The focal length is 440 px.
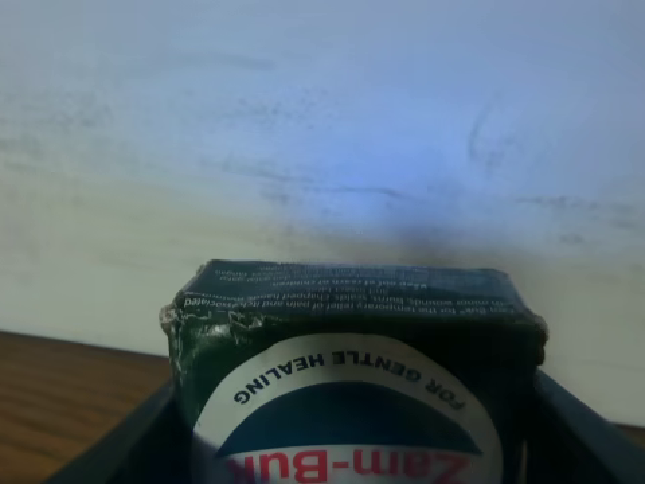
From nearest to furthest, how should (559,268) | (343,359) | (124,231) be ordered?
(343,359), (559,268), (124,231)

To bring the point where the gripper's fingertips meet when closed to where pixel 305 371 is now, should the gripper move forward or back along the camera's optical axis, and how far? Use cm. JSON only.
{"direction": "back", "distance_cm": 2.7}

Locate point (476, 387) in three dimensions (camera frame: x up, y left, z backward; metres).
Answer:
(-0.023, -0.024, -0.068)

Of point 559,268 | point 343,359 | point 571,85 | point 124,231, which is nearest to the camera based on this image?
point 343,359

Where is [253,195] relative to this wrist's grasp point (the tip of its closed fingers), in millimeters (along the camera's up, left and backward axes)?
(50, 26, -52)

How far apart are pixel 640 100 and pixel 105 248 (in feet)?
0.605

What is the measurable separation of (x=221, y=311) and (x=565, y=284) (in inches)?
4.93

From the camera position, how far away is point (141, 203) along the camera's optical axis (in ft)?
0.511

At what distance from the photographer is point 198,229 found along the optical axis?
0.523 ft

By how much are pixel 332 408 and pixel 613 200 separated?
0.342 ft

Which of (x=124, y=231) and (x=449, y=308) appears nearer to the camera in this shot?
(x=449, y=308)

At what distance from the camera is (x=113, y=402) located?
0.247m

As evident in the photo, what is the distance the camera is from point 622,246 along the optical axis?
13.1 centimetres

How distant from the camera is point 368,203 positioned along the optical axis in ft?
0.470

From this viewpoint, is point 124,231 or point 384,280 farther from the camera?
point 124,231

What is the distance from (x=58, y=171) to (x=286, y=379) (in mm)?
128

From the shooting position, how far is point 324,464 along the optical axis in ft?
0.231

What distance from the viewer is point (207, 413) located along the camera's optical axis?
72mm

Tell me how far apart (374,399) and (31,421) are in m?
0.250

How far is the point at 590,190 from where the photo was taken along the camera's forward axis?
121 millimetres

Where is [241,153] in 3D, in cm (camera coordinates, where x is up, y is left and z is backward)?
(2.8, 2.5, -13.8)

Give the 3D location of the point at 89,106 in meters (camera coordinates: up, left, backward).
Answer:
(0.041, 0.071, -0.134)

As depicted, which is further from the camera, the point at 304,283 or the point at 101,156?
the point at 101,156

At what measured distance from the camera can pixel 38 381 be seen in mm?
256

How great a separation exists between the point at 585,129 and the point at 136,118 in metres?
0.128

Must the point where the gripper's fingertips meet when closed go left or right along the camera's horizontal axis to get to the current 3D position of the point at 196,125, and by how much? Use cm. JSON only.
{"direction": "left", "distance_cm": 4.1}

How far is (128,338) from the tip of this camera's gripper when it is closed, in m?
0.172
